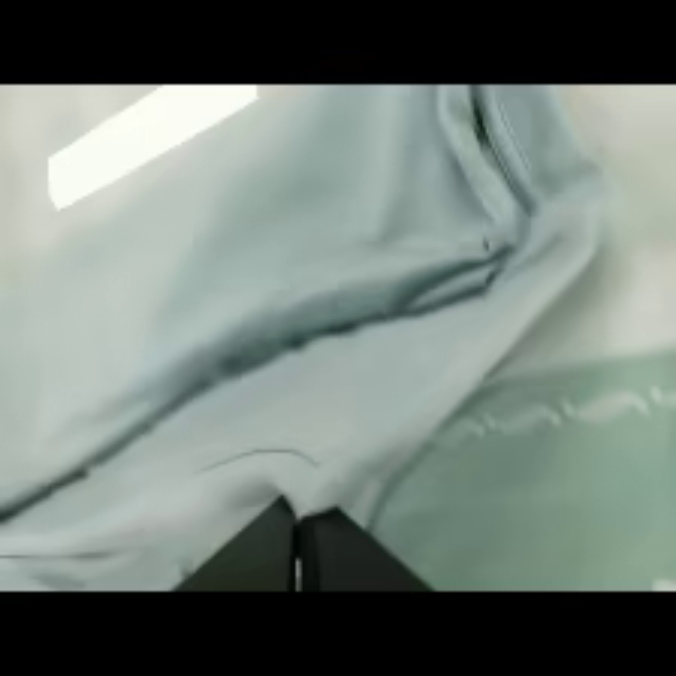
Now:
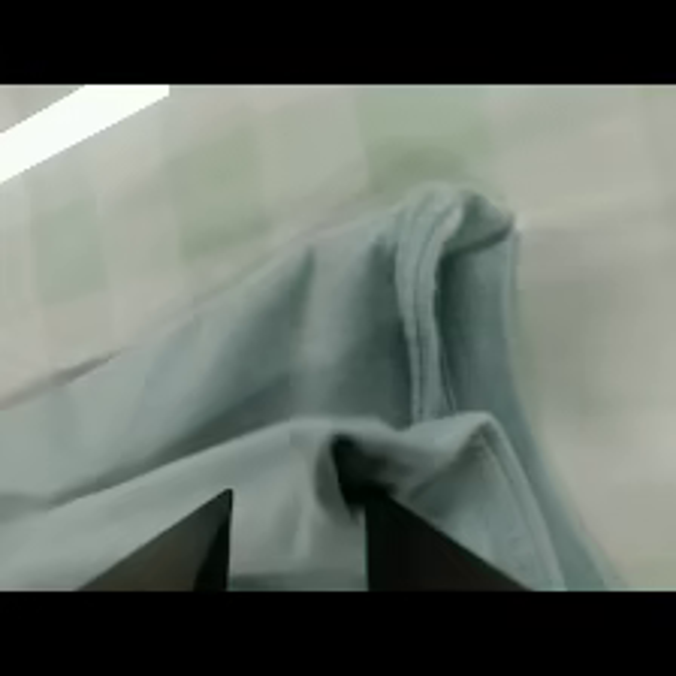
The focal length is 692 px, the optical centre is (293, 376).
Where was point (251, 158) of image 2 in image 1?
out of view
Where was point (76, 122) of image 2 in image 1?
out of view
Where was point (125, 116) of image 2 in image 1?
out of view
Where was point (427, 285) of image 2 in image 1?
out of view
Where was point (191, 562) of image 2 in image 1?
on the gripper
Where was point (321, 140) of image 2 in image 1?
out of view
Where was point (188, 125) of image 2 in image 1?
out of view
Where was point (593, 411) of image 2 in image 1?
out of view
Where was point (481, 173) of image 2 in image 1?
out of view
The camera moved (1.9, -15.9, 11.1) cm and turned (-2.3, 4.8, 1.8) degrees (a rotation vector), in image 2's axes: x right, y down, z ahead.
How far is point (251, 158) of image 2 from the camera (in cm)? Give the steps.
In image 1: out of view, so can't triangulate
Estimated depth: about 24.8 cm
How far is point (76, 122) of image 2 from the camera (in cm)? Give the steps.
In image 1: out of view, so can't triangulate
Estimated depth: about 29.3 cm
